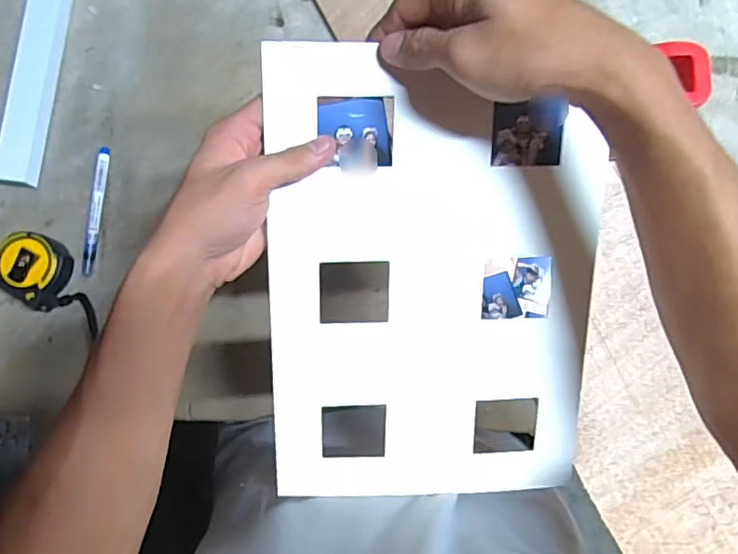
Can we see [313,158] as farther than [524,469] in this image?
No

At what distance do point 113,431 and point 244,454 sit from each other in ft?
0.791

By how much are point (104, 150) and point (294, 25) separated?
241 millimetres

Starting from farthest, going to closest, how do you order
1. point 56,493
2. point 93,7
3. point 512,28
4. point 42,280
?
point 93,7 > point 42,280 > point 56,493 > point 512,28

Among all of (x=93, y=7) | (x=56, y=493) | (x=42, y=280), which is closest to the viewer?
(x=56, y=493)

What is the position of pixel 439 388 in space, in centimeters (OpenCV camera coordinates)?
(4.7, 7.4, 37.1)

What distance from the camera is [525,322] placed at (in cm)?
36.6

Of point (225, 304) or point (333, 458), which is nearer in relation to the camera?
point (333, 458)

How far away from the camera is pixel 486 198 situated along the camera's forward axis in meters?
0.342

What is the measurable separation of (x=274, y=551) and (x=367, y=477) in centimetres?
8.0

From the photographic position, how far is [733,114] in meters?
0.582

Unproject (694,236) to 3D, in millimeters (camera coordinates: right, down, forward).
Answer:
(149, -19, 261)

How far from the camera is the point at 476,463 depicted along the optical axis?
387 millimetres

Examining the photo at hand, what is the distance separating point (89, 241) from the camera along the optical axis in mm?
562

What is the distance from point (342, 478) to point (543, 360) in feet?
0.516

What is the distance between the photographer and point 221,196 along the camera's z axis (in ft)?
0.945

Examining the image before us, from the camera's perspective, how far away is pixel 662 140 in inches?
9.83

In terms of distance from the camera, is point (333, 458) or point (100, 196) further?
point (100, 196)

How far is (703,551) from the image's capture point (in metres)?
0.533

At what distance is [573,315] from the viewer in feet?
1.221

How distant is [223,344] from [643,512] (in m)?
0.441

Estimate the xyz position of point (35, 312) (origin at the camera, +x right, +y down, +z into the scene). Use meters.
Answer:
(-0.340, 0.036, 0.554)

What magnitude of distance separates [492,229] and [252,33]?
1.289 feet
